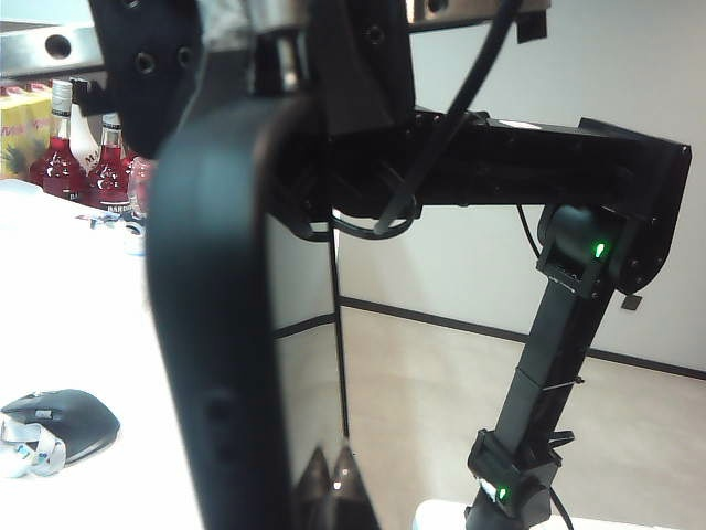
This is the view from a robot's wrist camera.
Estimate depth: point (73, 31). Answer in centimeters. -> About 13.5 centimeters.
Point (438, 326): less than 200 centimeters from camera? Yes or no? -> No.
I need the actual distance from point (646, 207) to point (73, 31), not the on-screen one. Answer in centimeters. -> About 34.6 centimeters.
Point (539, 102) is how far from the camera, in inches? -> About 81.0 inches.
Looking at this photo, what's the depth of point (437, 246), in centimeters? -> About 247.0 centimeters.
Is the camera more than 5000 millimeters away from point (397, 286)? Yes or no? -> No.
